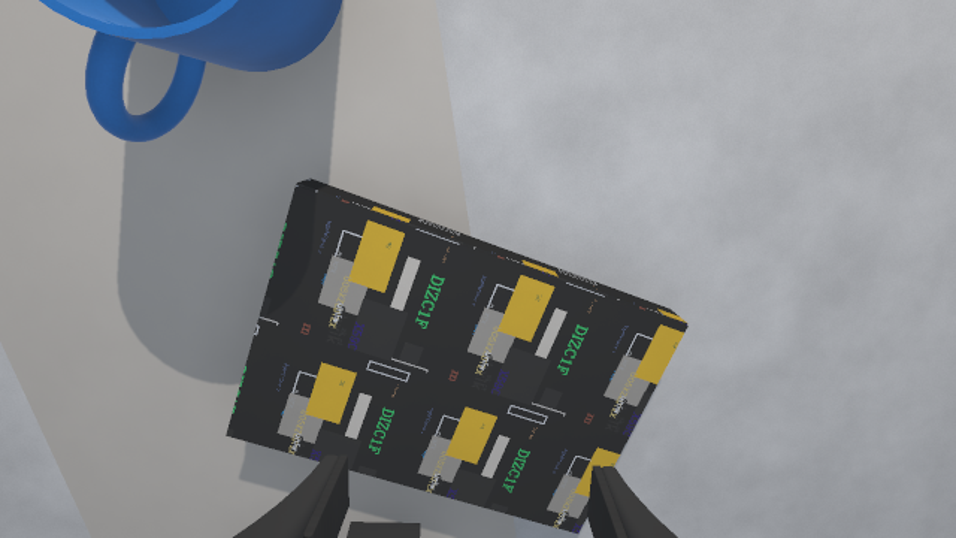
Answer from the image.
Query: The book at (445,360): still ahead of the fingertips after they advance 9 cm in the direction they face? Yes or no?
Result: Yes.
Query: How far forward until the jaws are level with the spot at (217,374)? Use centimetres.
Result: It's 13.4 cm.
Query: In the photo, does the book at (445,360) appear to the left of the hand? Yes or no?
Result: Yes.
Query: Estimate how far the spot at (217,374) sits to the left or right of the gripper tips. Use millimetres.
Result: About 142 mm left, I think.
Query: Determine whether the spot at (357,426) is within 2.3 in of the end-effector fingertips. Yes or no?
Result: No.
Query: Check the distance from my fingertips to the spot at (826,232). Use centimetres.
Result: Roughly 24.4 cm.
